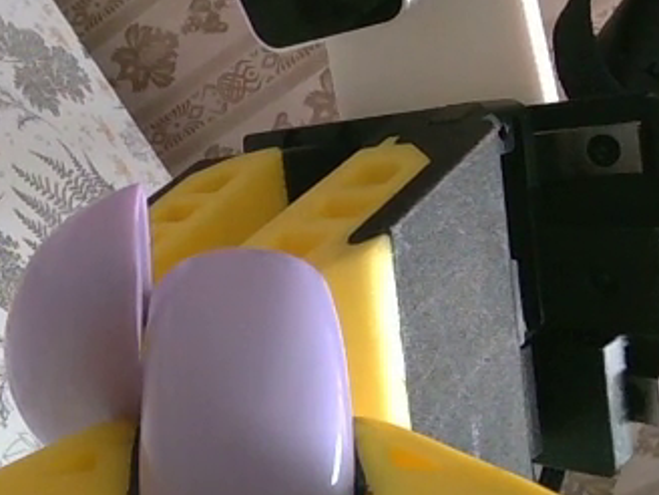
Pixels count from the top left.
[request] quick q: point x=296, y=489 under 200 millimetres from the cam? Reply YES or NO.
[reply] YES
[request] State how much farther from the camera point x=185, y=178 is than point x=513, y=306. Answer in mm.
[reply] 23 millimetres
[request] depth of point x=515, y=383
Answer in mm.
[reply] 136 millimetres
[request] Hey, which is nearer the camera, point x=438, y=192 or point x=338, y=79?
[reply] point x=438, y=192
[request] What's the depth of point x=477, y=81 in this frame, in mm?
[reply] 170 millimetres
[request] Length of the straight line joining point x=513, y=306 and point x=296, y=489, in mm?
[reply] 78 millimetres
